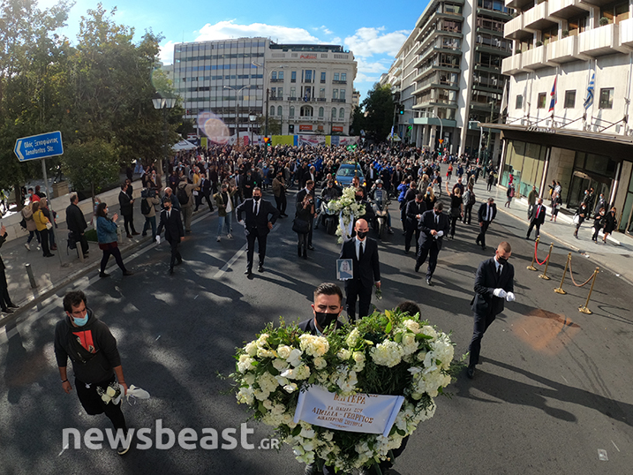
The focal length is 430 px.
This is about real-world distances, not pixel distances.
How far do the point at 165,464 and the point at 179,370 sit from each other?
175cm

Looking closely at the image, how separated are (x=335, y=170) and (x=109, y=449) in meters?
21.9

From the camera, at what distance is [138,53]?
2121 centimetres

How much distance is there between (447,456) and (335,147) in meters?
43.6

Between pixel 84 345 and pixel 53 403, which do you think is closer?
pixel 84 345

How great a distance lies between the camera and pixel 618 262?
521 inches

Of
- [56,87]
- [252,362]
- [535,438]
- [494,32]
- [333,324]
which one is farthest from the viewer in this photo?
[494,32]

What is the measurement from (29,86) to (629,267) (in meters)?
20.9

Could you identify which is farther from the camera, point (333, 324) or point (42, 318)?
point (42, 318)

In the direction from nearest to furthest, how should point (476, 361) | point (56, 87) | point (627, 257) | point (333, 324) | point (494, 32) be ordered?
point (333, 324) < point (476, 361) < point (627, 257) < point (56, 87) < point (494, 32)

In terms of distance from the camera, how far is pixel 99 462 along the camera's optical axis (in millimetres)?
4436

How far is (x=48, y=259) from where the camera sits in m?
11.3

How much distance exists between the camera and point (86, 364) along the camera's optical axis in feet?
13.6

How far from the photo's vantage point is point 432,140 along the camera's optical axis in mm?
66636

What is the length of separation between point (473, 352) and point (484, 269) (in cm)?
118

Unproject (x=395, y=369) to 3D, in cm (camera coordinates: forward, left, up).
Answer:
(311, -58, -96)

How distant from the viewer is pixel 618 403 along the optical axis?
5.61 meters

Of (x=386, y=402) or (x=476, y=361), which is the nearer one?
(x=386, y=402)

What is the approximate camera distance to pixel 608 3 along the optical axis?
762 inches

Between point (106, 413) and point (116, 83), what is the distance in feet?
63.0

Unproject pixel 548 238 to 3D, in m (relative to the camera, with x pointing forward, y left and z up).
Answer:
(16.11, -8.86, -0.05)

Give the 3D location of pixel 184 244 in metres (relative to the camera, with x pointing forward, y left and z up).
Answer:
(12.86, 3.92, -0.20)

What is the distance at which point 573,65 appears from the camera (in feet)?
72.2
